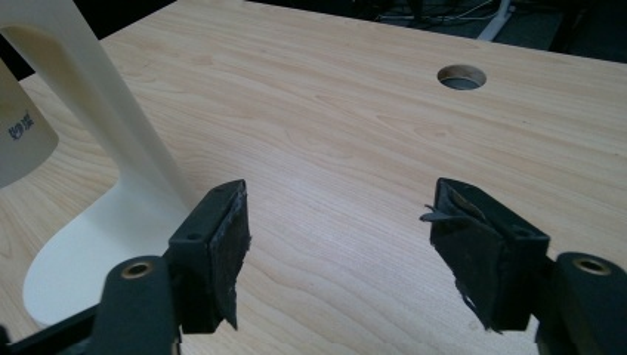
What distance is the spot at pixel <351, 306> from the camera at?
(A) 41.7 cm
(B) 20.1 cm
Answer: B
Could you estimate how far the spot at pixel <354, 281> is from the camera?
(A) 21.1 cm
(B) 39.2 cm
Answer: A
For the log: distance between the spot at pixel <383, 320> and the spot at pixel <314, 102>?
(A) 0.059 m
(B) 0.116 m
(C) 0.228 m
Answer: C
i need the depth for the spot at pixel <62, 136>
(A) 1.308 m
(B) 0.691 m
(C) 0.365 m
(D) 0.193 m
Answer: C
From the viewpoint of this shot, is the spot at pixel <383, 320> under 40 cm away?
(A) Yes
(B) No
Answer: A
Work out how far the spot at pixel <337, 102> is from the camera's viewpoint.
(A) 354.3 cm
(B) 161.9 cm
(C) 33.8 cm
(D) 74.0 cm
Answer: C
